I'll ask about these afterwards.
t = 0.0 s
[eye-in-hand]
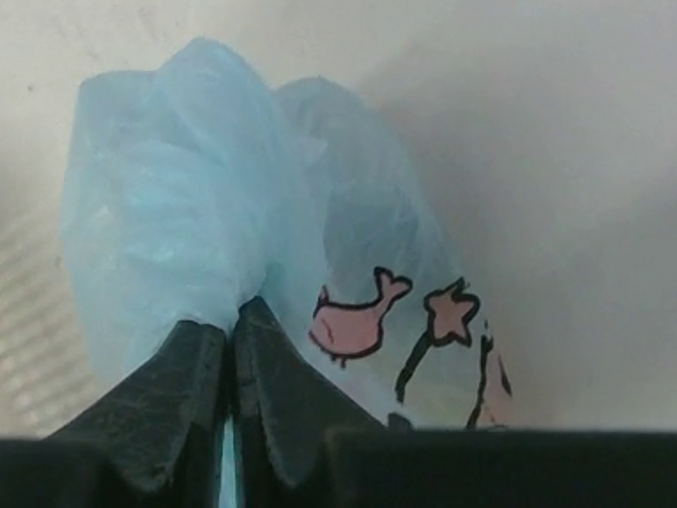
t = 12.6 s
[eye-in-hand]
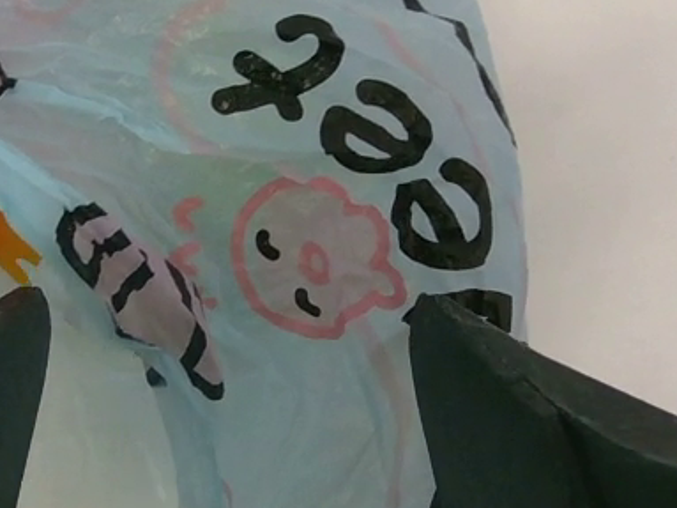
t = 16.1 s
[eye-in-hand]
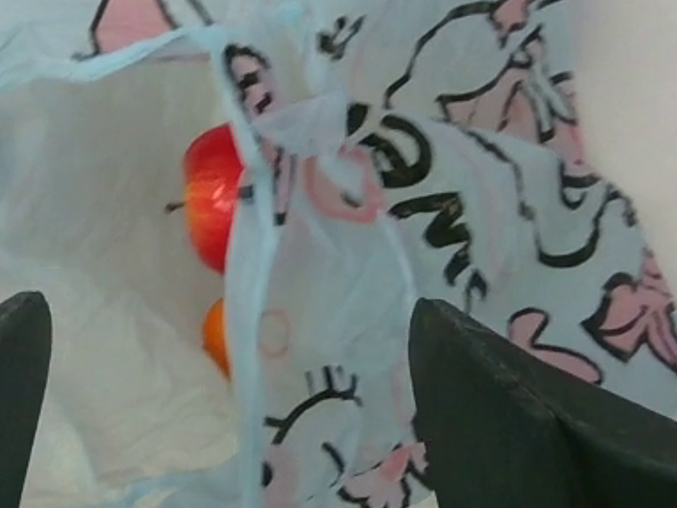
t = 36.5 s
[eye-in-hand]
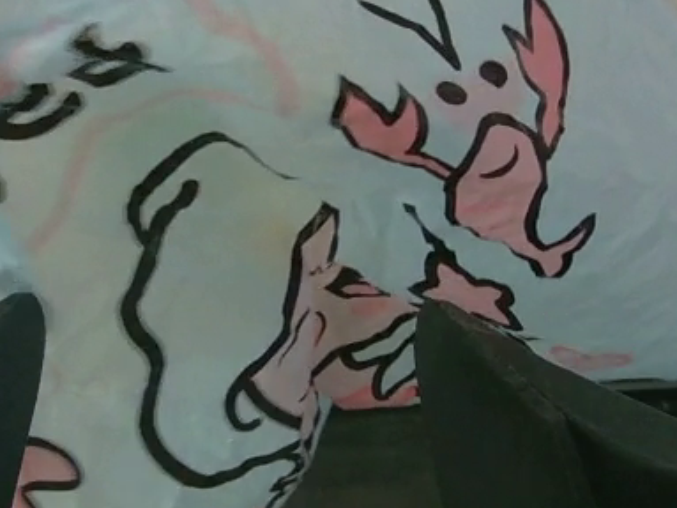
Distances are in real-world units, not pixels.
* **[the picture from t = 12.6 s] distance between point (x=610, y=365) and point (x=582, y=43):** 14.4 cm
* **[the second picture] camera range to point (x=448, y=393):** 12.9 cm
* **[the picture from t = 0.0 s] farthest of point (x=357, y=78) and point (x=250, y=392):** point (x=357, y=78)
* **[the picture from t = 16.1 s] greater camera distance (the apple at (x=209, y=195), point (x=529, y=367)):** the apple at (x=209, y=195)
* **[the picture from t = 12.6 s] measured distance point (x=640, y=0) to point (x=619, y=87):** 3.9 cm
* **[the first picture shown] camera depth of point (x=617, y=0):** 34.5 cm
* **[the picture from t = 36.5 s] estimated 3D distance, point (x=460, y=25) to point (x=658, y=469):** 20.6 cm
